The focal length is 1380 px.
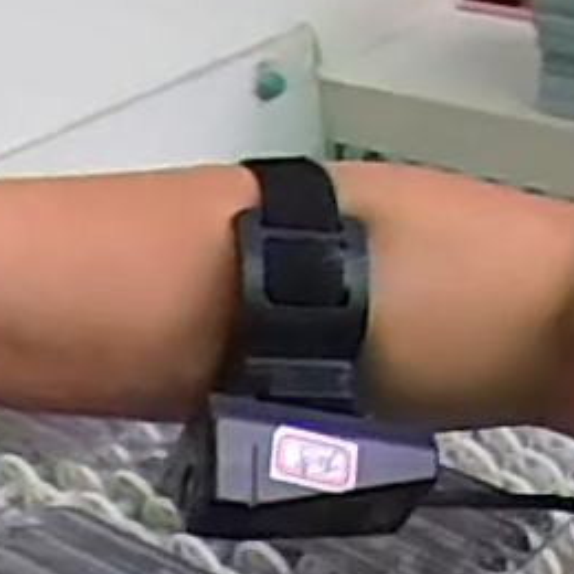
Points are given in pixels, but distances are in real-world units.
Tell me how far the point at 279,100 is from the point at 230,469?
66.3 cm

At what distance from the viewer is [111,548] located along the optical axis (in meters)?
0.714

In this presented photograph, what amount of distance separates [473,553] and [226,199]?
13.37 inches

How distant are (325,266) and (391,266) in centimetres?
1.8

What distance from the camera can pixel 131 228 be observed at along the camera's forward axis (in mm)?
374

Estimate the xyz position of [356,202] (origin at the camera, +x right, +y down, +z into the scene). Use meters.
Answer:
(0.020, -0.024, 0.388)

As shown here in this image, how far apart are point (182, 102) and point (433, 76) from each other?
0.180m

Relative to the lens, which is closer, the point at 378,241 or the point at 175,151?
the point at 378,241

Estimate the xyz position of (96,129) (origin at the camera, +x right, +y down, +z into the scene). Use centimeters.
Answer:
(-12.0, -9.9, 89.9)

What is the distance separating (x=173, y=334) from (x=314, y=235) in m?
0.047

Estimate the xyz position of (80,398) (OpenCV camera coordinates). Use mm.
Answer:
(-56, 31, 384)

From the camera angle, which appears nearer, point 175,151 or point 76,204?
point 76,204

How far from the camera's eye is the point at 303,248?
1.228 feet

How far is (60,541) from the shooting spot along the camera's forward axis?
0.725 metres

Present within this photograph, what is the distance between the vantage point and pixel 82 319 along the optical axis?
37.0 centimetres

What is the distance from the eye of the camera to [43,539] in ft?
2.398

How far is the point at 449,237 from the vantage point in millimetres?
380

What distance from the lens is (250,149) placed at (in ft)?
3.266

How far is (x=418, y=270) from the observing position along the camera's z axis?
1.236 feet

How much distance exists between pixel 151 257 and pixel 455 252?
8.2cm
